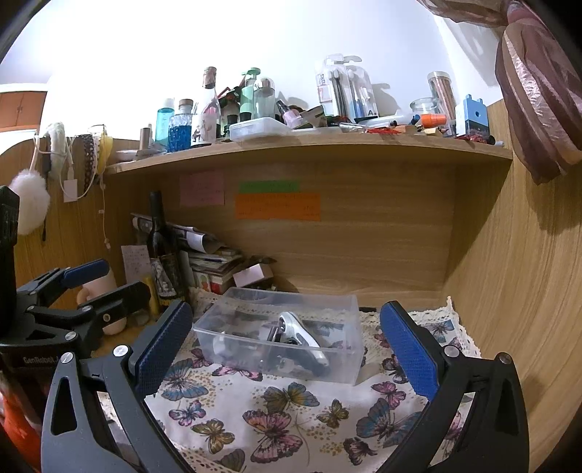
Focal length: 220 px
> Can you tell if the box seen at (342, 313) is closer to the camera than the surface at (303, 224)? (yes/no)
yes
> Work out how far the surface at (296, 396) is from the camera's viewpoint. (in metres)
0.261 metres
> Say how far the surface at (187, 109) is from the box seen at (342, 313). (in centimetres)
49.9 centimetres
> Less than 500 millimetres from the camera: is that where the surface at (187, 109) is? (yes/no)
yes
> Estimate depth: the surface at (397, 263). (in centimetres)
46.6 centimetres
